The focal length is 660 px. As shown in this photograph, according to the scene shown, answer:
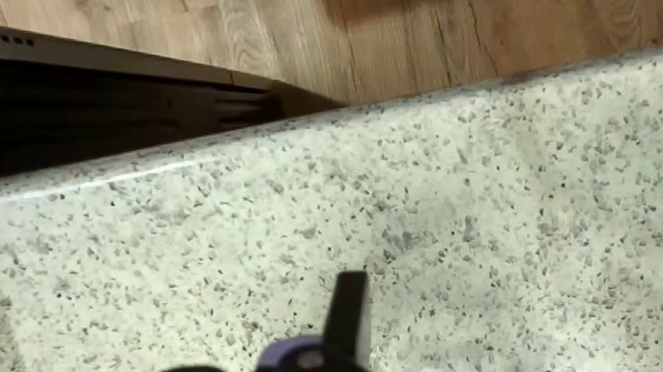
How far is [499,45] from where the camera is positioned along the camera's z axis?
116.7 centimetres

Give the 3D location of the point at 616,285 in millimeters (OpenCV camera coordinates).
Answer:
(151, 52, 328)

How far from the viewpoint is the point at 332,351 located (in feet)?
0.388

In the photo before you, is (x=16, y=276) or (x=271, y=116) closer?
(x=16, y=276)

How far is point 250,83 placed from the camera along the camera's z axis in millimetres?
1068

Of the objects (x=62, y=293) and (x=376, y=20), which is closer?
(x=62, y=293)

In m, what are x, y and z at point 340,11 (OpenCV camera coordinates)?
(0.020, -0.308, 1.193)

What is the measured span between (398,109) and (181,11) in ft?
3.219

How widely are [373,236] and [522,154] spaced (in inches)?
3.42

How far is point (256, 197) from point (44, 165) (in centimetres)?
20.7

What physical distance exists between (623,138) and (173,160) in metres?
0.227

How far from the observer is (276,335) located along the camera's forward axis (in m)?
0.349

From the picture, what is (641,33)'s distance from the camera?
1.138 metres

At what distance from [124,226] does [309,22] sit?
90.9cm

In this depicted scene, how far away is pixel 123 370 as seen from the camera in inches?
14.18

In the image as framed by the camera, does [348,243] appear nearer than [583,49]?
Yes

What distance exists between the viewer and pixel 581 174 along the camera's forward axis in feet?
1.056

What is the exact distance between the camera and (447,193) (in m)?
0.330

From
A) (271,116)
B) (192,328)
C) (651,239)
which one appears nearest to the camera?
(651,239)

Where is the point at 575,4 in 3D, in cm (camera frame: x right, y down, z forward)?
(43.5, -32.4, 114.4)

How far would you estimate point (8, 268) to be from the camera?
1.184ft

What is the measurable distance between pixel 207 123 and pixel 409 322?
0.560 metres

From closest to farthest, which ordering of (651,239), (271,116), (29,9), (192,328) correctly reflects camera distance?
1. (651,239)
2. (192,328)
3. (271,116)
4. (29,9)
